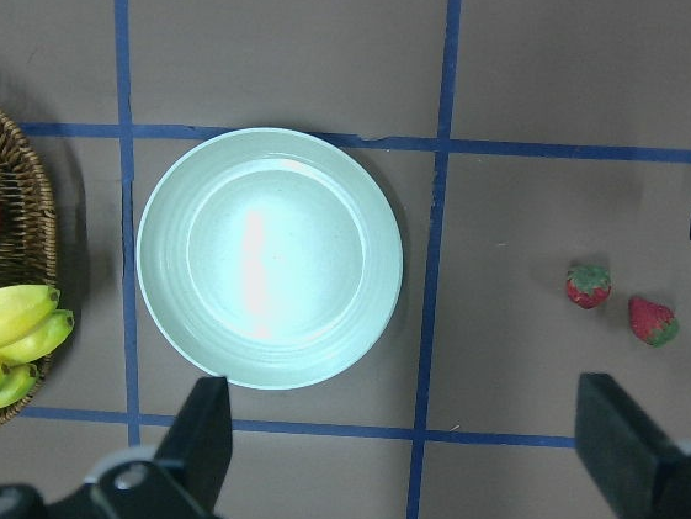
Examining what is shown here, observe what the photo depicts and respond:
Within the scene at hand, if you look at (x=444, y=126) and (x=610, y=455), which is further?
(x=444, y=126)

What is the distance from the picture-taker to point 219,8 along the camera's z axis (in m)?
0.413

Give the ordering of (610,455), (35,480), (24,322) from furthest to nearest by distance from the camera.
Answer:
(35,480) → (24,322) → (610,455)

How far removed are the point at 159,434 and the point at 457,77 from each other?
37.4 centimetres

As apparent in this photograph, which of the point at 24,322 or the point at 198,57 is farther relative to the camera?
the point at 198,57

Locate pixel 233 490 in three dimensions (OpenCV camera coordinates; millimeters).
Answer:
(-96, 197, 499)

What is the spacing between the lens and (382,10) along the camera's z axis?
40.8cm

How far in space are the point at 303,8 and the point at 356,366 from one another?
276 millimetres

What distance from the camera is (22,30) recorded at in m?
0.423

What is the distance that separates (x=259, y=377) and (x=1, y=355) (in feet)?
0.582

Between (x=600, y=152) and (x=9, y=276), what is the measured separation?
462 millimetres

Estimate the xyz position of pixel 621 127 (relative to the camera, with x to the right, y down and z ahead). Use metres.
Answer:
(0.203, -0.097, 0.417)

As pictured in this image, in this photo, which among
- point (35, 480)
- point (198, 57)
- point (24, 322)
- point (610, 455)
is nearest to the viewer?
point (610, 455)

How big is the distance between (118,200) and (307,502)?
0.967 ft

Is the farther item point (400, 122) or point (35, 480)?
point (35, 480)

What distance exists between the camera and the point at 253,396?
0.479m

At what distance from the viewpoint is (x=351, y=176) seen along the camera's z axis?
16.44 inches

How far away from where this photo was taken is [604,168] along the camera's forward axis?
42.4 cm

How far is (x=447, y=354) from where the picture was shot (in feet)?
1.518

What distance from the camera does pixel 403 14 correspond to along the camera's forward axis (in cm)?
40.8

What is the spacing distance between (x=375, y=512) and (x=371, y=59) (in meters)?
0.371

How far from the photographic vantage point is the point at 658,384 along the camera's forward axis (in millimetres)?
460

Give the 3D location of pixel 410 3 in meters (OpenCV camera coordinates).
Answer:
(0.047, -0.183, 0.406)
